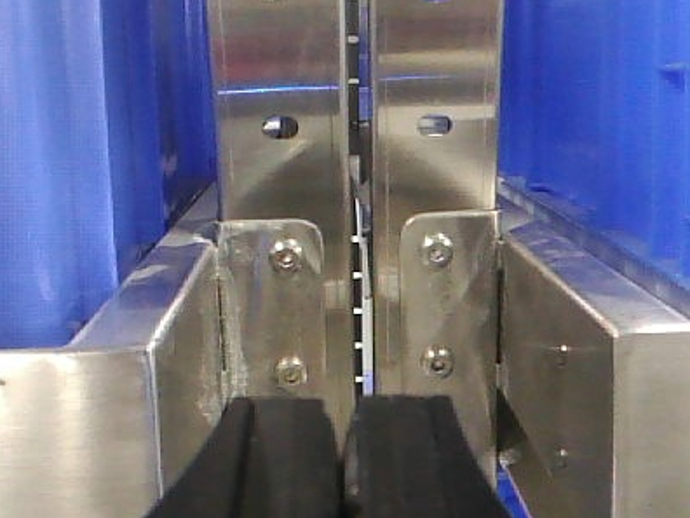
[INFO] depth to the spot at pixel (662, 316) (centimetres): 23.6
[INFO] depth of the spot at pixel (636, 278) (centimetres): 32.2
[INFO] the spot at pixel (142, 133) range from camera (centimetres): 33.3
[INFO] depth to the spot at pixel (283, 95) (centimetres): 30.5
[INFO] depth reading for the spot at pixel (399, 494) (centimetres): 8.9
[INFO] measured depth of the spot at pixel (93, 142) (centimetres): 27.5
[INFO] depth of the spot at pixel (539, 410) (centimetres): 30.0
